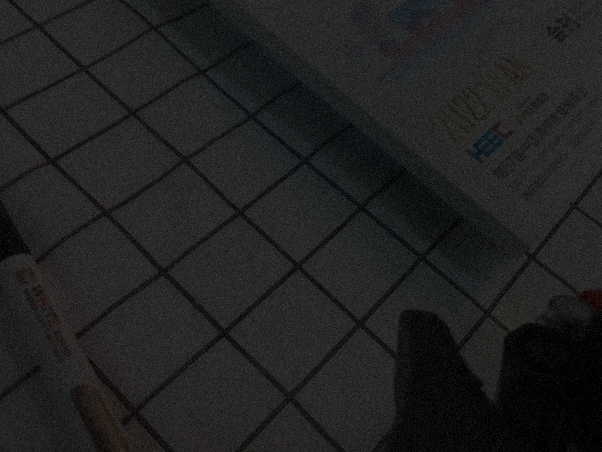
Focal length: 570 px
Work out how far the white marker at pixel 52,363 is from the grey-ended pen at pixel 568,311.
Best guess: 17.9 cm.
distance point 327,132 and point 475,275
Straight line: 10.8 cm.
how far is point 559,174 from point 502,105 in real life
Approximately 4.7 cm.
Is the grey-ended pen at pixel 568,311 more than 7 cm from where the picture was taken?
yes
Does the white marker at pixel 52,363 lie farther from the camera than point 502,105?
no
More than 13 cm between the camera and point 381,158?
yes
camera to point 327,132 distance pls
31.0 cm.
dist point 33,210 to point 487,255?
It's about 21.7 cm.
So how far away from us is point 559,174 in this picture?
Maybe 28.2 cm.
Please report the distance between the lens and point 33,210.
Point 33,210 sits about 25.9 cm away.
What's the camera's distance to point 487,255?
Close to 28.7 cm.
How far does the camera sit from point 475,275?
It's roughly 28.0 cm from the lens.
